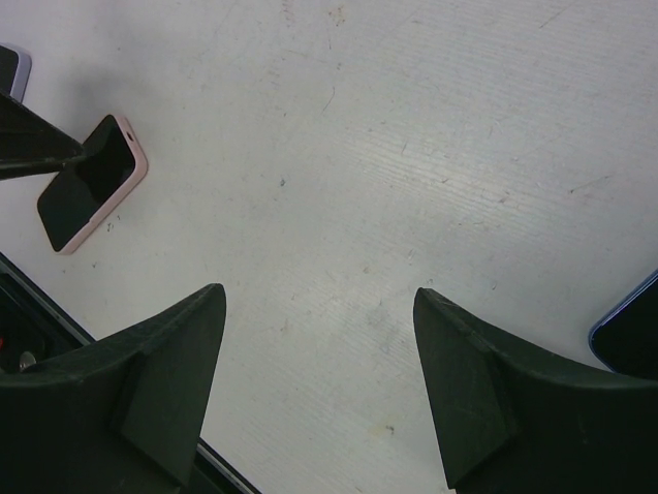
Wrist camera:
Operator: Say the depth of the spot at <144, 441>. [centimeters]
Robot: The spot at <144, 441> sits 8.2 centimeters from the camera.
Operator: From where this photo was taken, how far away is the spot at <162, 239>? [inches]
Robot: The spot at <162, 239> has a depth from the camera of 14.1 inches.
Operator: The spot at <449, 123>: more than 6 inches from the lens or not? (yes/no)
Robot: Yes
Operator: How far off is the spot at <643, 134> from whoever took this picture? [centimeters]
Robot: The depth of the spot at <643, 134> is 21.1 centimeters.
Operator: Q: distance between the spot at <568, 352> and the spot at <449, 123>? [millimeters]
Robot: The segment joining the spot at <568, 352> and the spot at <449, 123> has a length of 150 millimeters.
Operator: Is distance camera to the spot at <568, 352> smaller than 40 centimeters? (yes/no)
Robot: Yes
